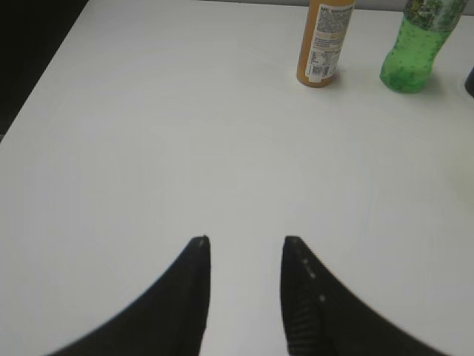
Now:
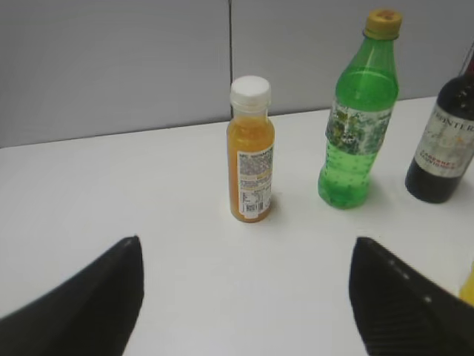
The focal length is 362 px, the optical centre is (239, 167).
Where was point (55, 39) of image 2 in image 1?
out of view
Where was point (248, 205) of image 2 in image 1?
[315, 67]
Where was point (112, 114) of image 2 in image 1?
out of view
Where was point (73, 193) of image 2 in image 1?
[163, 38]
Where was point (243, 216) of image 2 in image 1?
[307, 78]
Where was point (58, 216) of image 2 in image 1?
[150, 52]
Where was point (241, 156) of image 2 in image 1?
[322, 10]
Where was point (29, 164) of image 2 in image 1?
[127, 10]
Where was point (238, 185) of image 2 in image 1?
[311, 43]
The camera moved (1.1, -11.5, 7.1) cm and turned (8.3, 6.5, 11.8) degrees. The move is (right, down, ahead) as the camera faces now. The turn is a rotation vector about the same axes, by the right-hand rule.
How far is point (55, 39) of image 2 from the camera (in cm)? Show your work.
In image 1: out of view, so can't triangulate
Estimated depth ≈ 46.2 cm
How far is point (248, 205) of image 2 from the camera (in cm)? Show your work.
In image 1: (315, 67)
Lens distortion: small
Corrected for the turn = (315, 67) rotated by (-8.3, -6.5, -11.8) degrees = (256, 114)
Disparity in y = 114 - 205 = -91 px
Pixels from centre = 114 - 167 = -53 px
Depth = (focal length * move down - pixels from centre * move ahead) / disparity = (362 * (-11.5) - (-53) * 7.1) / (-91) = (-4163 - (-376.3)) / (-91) = -3786.7 / (-91) = 41.6 cm
